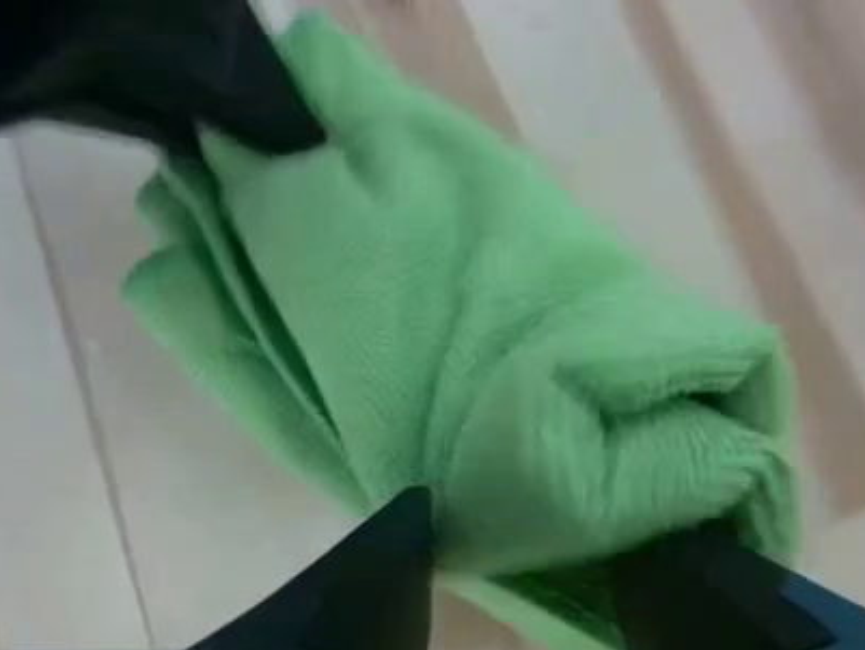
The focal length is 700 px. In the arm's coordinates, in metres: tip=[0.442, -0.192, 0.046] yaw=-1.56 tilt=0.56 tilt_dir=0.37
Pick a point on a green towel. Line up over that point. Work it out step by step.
Green towel: pixel (436, 337)
Where the gripper would land: (543, 519)
Error right in the image ≈ -0.016 m
Error up in the image ≈ 0.033 m
Image right, in the arm's axes = (cos(yaw), sin(yaw)) = (cos(-1.56), sin(-1.56)) = (0.011, -1.000)
Image up, in the arm's axes = (-sin(yaw), cos(yaw)) = (1.000, 0.011)
Move = error right * image right + error up * image up = -0.016 * (0.011, -1.000) + 0.033 * (1.000, 0.011) = (0.033, 0.016) m
New position = tip + move = (0.442, -0.192) + (0.033, 0.016) = (0.475, -0.176) m
Length of the move = sqrt(0.033^2 + 0.016^2) = 0.037 m
Lined up to begin with (within 0.02 m)? 0.037 >= 0.02, so no
